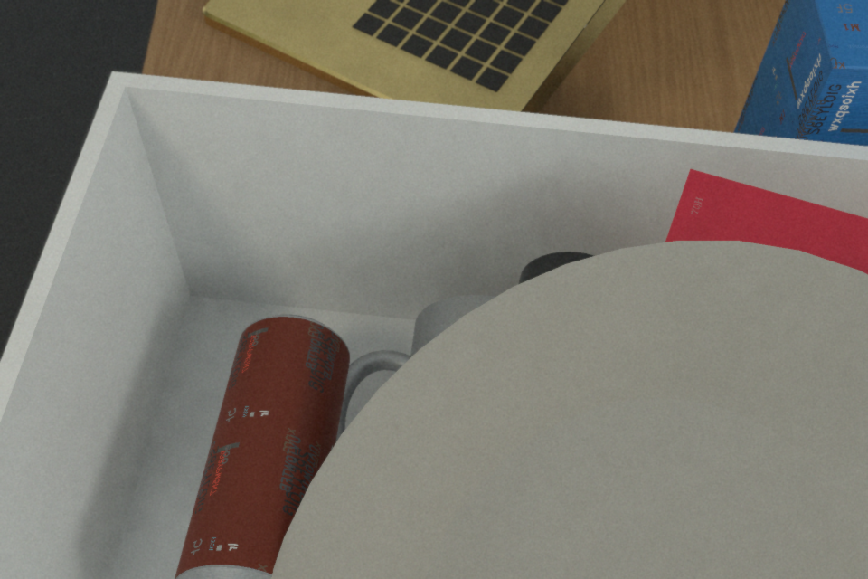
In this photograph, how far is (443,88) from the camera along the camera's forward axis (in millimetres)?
673

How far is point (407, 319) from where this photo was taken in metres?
0.587

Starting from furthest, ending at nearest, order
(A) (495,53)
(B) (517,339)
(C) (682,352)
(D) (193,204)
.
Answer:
(A) (495,53) > (D) (193,204) > (B) (517,339) > (C) (682,352)

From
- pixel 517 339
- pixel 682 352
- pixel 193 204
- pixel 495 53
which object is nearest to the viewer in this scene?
pixel 682 352

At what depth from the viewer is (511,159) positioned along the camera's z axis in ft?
1.525

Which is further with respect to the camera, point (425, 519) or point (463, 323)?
point (463, 323)

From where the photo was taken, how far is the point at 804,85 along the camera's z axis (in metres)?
0.459

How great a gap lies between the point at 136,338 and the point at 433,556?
0.652ft

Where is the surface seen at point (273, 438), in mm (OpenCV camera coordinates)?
(-66, 62, 434)

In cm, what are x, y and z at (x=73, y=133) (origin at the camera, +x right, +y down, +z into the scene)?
(-57.1, -24.7, 165.9)

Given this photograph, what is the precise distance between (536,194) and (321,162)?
0.329 feet

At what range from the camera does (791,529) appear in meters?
0.324

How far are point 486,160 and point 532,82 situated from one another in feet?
0.745

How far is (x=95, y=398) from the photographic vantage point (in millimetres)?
456

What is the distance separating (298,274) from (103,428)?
0.138m

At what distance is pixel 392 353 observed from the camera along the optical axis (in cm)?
52.1

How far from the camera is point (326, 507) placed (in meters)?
0.408

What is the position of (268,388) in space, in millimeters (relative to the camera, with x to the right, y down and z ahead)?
(-71, 43, 450)

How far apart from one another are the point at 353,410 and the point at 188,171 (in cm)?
15.3

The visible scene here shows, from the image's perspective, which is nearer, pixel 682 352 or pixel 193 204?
pixel 682 352

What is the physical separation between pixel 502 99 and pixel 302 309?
0.639 ft

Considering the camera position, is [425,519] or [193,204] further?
[193,204]

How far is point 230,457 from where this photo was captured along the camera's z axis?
43.0 centimetres
